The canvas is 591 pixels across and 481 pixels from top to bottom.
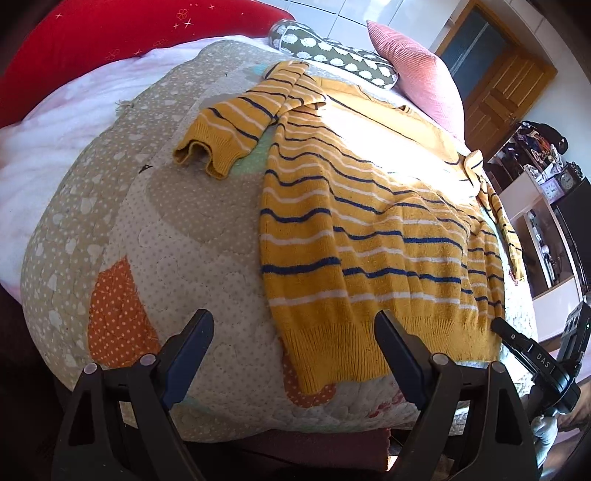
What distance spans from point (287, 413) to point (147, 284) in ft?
0.411

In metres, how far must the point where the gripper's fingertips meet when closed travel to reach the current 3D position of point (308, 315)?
0.012

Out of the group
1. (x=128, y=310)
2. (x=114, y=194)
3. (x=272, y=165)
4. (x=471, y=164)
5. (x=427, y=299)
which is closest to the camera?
(x=128, y=310)

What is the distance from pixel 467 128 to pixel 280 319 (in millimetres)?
3213

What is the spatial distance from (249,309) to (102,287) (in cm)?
10.1

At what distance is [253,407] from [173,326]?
7.4 cm

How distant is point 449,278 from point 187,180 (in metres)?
0.248

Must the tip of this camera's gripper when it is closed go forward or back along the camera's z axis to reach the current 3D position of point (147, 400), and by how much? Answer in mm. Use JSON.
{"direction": "back", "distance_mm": 85}

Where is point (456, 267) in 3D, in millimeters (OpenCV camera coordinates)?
(158, 18, 180)

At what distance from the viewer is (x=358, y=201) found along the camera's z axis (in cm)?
21.0

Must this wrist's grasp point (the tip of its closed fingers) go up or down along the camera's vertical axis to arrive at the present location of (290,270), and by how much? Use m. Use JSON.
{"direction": "up", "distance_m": 0.021}

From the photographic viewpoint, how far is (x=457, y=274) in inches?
6.96

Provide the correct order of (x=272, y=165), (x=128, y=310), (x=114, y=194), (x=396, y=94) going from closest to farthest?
(x=128, y=310) < (x=114, y=194) < (x=272, y=165) < (x=396, y=94)

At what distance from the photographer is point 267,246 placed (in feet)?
0.499

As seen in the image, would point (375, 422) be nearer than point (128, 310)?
No

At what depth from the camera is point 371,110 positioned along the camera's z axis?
1.105ft

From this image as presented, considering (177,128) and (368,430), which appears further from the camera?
(177,128)

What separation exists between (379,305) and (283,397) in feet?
0.303

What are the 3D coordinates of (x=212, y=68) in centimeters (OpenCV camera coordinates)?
(-14.9, -32.8, 29.6)

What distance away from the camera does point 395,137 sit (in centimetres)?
33.4

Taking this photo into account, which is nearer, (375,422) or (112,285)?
(112,285)

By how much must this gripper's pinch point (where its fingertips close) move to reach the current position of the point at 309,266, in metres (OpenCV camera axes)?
(0.010, -0.023, 0.018)

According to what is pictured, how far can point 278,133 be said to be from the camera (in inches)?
8.65

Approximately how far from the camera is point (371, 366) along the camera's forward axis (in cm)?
13.1

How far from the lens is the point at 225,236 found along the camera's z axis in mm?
151

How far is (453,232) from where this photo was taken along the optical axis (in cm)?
20.3

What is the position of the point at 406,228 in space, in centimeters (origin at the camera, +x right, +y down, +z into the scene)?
(11.0, -2.0, 20.1)
